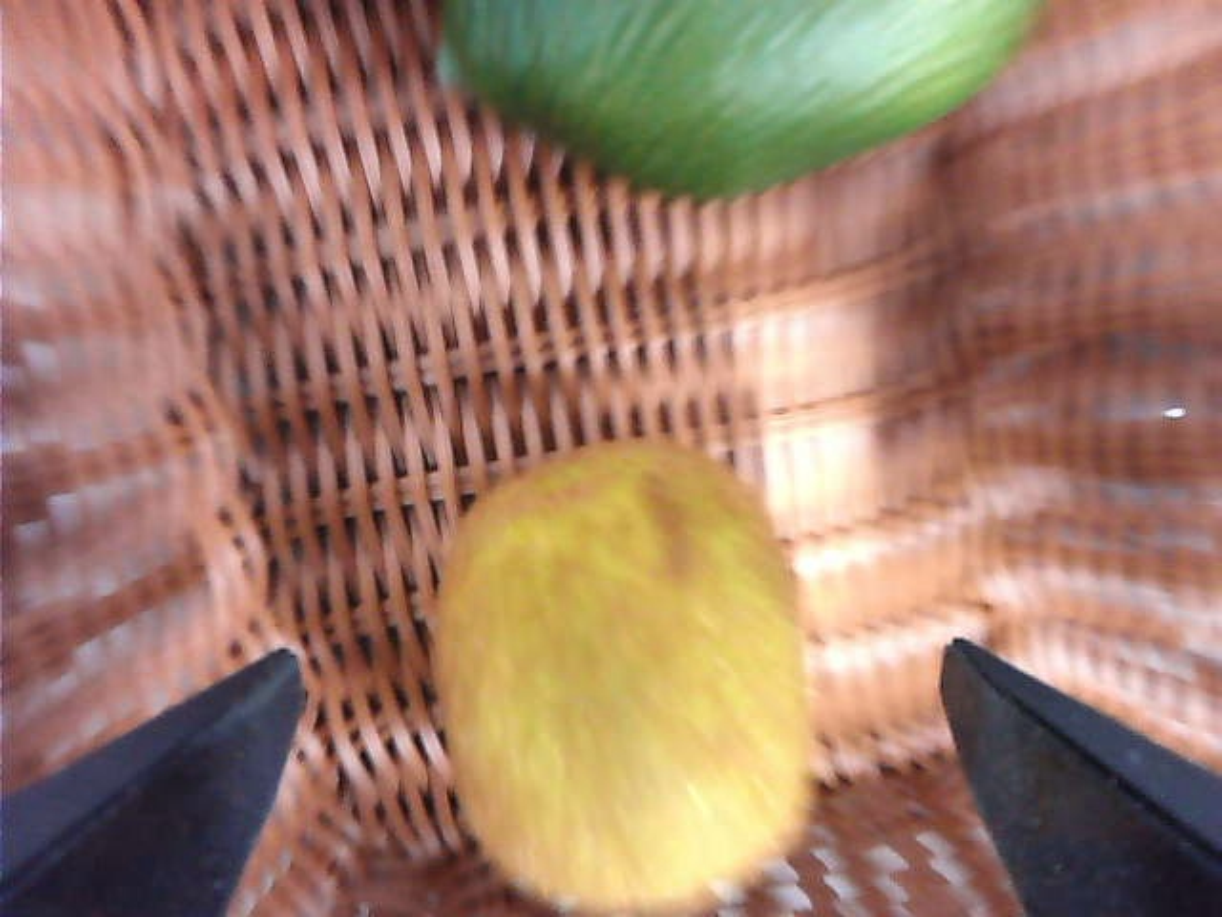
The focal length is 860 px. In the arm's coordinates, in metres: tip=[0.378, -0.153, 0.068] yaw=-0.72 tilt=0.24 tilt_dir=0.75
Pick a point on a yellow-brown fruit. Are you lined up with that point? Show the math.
Yellow-brown fruit: pixel (621, 671)
Going straight down, the gripper lands at: (632, 667)
Gap right in the picture ~ -0.001 m
Gap up in the picture ~ 0.004 m
Picture right, in the arm's axes = (cos(yaw), sin(yaw)) = (cos(-0.72), sin(-0.72)) = (0.752, -0.659)
Picture up, in the arm's axes = (-sin(yaw), cos(yaw)) = (0.659, 0.752)
Move = gap right * picture right + gap up * picture up = -0.001 * (0.752, -0.659) + 0.004 * (0.659, 0.752) = (0.002, 0.004) m
Target = tip + move = (0.378, -0.153) + (0.002, 0.004) = (0.380, -0.149) m
Distance to move = sqrt(0.002**2 + 0.004**2) = 0.004 m
Lined up (within 0.02 m)? 0.004 < 0.02, so yes
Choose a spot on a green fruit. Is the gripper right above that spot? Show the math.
Green fruit: pixel (736, 79)
Going straight down, the gripper lands at: (632, 667)
Gap right in the picture ~ 0.013 m
Gap up in the picture ~ 0.078 m
Picture right, in the arm's axes = (cos(yaw), sin(yaw)) = (cos(-0.72), sin(-0.72)) = (0.752, -0.659)
Picture up, in the arm's axes = (-sin(yaw), cos(yaw)) = (0.659, 0.752)
Move = gap right * picture right + gap up * picture up = 0.013 * (0.752, -0.659) + 0.078 * (0.659, 0.752) = (0.061, 0.050) m
Target = tip + move = (0.378, -0.153) + (0.061, 0.050) = (0.439, -0.103) m
Distance to move = sqrt(0.061**2 + 0.050**2) = 0.079 m
Lined up (within 0.02 m)? 0.079 >= 0.02, so no
